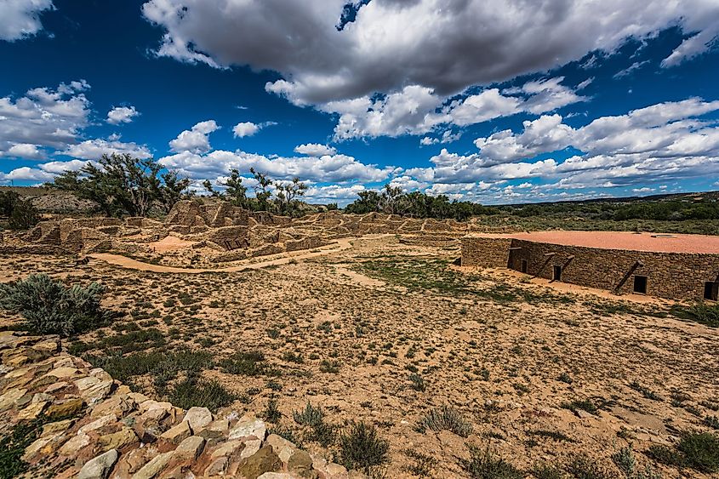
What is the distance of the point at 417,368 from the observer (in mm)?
8070

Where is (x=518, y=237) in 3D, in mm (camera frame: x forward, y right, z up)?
(24203, 12578, 135)

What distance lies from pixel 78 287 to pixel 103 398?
7.25 meters

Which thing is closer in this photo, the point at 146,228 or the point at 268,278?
the point at 268,278

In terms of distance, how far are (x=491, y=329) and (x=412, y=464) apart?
7.93 metres

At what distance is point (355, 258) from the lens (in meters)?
27.7

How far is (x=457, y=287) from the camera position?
1761 centimetres

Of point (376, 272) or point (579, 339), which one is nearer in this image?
point (579, 339)

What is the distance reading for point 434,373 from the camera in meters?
7.84

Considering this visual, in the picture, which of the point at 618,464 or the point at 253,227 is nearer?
the point at 618,464

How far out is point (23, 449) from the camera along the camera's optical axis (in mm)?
3184

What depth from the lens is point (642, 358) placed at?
29.2 feet

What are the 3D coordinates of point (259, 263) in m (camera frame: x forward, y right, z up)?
(24.42, -7.94, -1.90)

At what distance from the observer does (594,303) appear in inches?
577

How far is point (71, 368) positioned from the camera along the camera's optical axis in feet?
15.9

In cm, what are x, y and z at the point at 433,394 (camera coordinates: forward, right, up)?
(682, 165, -345)

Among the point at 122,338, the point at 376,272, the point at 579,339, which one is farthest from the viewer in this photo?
the point at 376,272

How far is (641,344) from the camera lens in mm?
9891

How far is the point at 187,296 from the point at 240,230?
1835 centimetres

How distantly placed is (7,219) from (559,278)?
5728 cm

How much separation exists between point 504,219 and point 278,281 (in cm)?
5464

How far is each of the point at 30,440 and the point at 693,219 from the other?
220 ft

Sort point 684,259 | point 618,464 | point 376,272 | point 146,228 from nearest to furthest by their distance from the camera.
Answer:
point 618,464, point 684,259, point 376,272, point 146,228
